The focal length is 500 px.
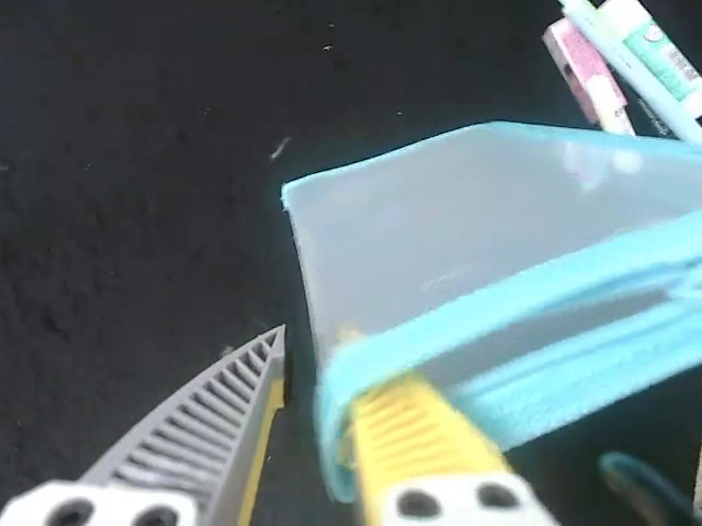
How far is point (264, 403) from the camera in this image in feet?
0.356

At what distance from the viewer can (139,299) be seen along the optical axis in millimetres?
310

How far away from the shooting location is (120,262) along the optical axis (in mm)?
312

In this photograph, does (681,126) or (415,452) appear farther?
(681,126)

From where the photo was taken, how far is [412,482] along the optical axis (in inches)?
2.99

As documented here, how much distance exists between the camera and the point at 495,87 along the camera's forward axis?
0.295 meters

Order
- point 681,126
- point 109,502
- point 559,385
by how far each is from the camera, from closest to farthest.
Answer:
point 109,502, point 559,385, point 681,126

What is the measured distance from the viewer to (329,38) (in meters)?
0.306

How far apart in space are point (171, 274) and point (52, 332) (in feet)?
0.281

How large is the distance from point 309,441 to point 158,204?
0.561 feet

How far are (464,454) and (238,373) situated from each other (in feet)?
0.174

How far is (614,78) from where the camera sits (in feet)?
0.870

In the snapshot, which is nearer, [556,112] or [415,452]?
[415,452]

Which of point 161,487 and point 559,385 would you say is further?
point 559,385

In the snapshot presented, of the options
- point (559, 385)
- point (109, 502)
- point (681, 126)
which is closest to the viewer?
point (109, 502)

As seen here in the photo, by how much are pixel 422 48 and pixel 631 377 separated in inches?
9.55

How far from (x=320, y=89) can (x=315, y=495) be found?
243mm

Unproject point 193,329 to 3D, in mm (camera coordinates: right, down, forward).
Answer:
(-88, 44, 305)

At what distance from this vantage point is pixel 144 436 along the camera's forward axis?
0.287 feet

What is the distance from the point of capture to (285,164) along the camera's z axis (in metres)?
0.303

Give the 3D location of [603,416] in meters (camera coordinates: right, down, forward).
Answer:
(0.145, 0.087, 0.273)

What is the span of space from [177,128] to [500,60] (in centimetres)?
20.0

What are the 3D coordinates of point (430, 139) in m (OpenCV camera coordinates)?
(0.053, -0.068, 0.289)
